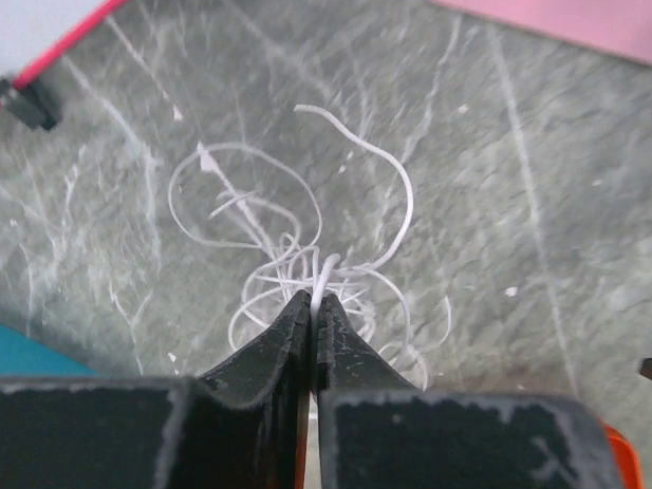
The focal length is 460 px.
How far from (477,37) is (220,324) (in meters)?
0.265

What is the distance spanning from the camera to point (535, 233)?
315mm

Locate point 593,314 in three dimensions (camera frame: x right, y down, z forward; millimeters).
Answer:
(189, 49, 316)

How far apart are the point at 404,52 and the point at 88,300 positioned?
0.901ft

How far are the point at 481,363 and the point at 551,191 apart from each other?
13.0 cm

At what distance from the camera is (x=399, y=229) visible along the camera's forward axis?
31.4 centimetres

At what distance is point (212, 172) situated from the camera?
31.2 centimetres

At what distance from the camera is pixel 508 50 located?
0.312m

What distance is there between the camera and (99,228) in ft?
1.024

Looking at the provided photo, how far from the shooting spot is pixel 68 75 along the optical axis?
12.18 inches

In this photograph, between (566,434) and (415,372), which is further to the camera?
(415,372)

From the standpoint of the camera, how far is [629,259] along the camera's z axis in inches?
12.42

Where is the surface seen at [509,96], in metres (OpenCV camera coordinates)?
(0.128, -0.103, 0.312)

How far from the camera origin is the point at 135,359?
31.4 centimetres

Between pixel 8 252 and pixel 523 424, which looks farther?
pixel 8 252

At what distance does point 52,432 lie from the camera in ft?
0.105

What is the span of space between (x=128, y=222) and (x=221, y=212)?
63 mm

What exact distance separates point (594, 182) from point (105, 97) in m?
0.342

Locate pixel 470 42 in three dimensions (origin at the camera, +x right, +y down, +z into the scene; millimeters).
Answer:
(100, -139, 311)

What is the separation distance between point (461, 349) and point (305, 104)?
0.200 m

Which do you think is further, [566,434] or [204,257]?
[204,257]
